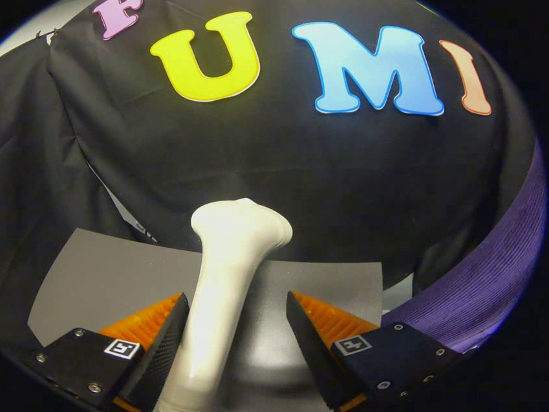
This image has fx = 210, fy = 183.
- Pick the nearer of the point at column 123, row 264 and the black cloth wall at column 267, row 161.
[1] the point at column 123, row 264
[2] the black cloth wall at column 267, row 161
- [1]
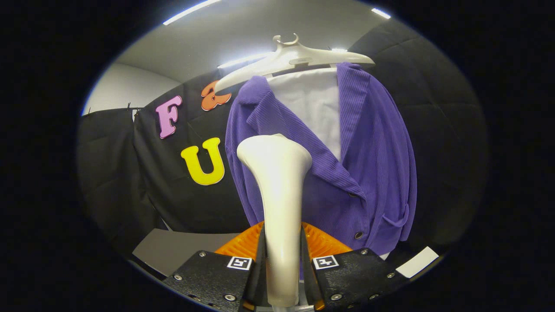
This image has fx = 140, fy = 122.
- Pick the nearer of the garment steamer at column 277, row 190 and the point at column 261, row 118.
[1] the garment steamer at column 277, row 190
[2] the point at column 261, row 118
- [1]
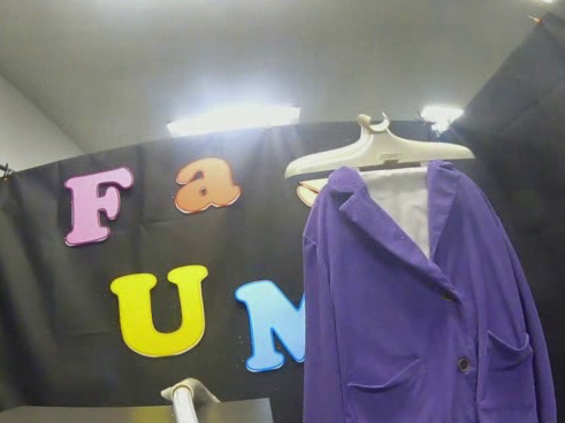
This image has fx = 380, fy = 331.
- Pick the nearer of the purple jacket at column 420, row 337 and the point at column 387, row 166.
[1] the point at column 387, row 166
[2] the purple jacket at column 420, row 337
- [2]
